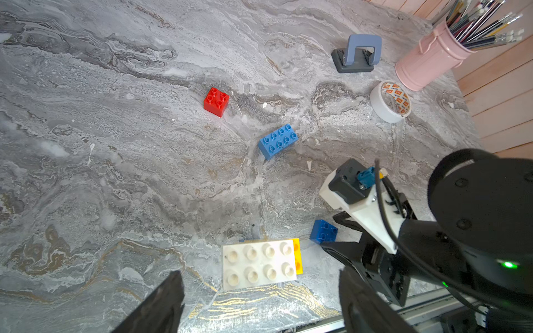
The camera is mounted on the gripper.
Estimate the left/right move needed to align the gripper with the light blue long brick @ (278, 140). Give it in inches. right 1in
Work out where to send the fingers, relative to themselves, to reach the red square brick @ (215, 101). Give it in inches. left 3in, up 2in, forward 10in
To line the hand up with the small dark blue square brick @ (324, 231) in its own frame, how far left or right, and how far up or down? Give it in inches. right 4in, down 5in
